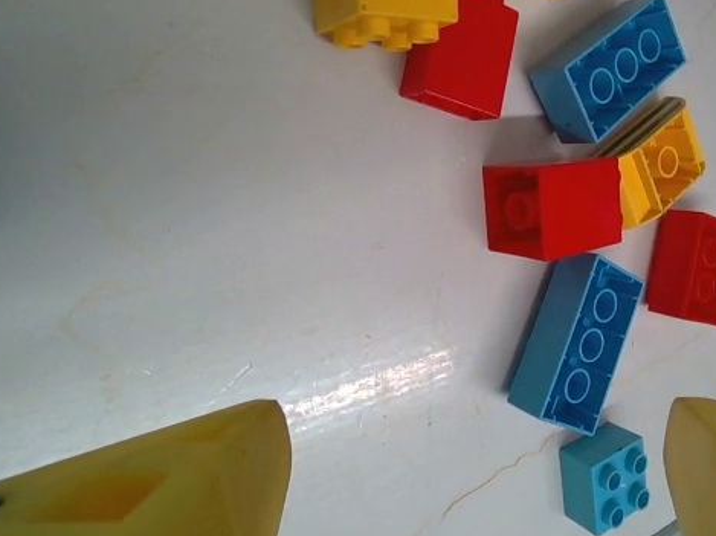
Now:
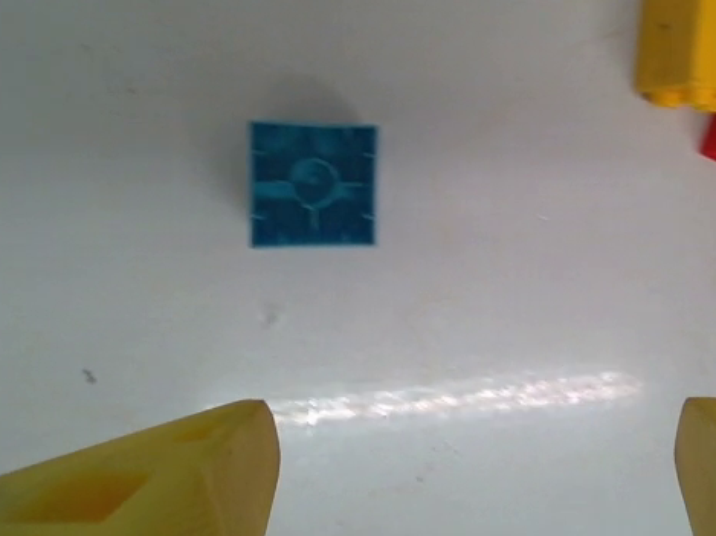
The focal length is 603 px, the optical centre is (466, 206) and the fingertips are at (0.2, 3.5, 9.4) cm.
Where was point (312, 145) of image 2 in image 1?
out of view
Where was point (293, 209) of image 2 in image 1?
out of view
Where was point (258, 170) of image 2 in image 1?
out of view
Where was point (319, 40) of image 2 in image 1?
out of view
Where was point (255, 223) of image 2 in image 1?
out of view
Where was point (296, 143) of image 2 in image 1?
out of view
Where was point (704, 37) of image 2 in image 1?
out of view
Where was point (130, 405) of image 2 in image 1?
out of view
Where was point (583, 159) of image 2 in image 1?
[270, 112]
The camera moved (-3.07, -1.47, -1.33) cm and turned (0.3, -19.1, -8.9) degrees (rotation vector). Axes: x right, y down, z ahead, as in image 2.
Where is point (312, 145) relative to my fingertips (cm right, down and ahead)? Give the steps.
Match in image 1: out of view, so can't triangulate
Depth ≈ 15.2 cm
Right of the camera = (x − centre x) × depth ÷ focal length = (312 − 466) × 15.2 ÷ 603 = -3.9 cm
Down from the camera = (y − centre y) × depth ÷ focal length = (145 − 206) × 15.2 ÷ 603 = -1.5 cm
Offset = (right, down, depth) − fingertips = (-3.9, -1.5, 15.2) − (0.2, 3.5, 9.4) = (-4.1, -5.0, 5.8) cm
Between the fingers? no
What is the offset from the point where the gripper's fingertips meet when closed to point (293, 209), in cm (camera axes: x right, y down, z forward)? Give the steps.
Match in image 1: out of view, so can't triangulate
Depth ≈ 15.3 cm
Right of the camera = (x − centre x) × depth ÷ focal length = (293 − 466) × 15.3 ÷ 603 = -4.4 cm
Down from the camera = (y − centre y) × depth ÷ focal length = (209 − 206) × 15.3 ÷ 603 = 0.1 cm
Offset = (right, down, depth) − fingertips = (-4.4, 0.1, 15.3) − (0.2, 3.5, 9.4) = (-4.6, -3.4, 5.9) cm
Between the fingers? no
